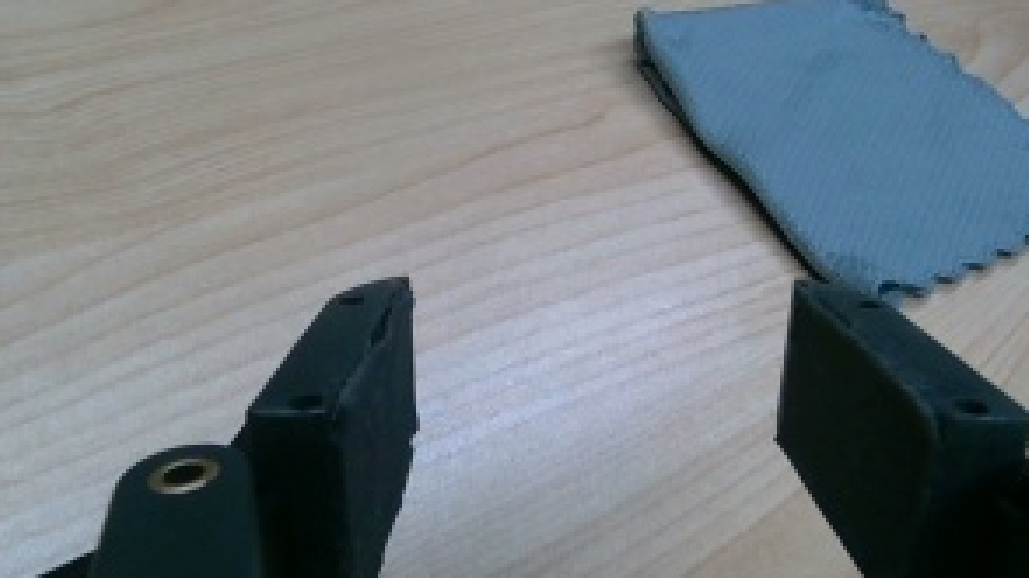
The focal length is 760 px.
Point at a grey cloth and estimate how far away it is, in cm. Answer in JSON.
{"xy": [908, 180], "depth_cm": 22.4}
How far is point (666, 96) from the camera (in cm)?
23.3
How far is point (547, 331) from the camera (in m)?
0.17
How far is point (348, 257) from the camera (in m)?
0.17
